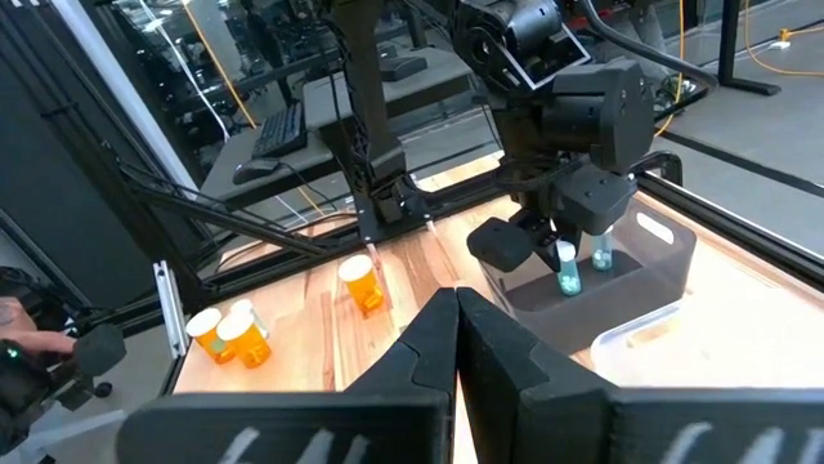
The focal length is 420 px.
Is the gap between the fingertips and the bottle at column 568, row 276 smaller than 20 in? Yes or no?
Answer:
Yes.
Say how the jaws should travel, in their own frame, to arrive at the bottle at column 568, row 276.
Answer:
6.0 in right; 6.1 in down; 12.7 in forward.
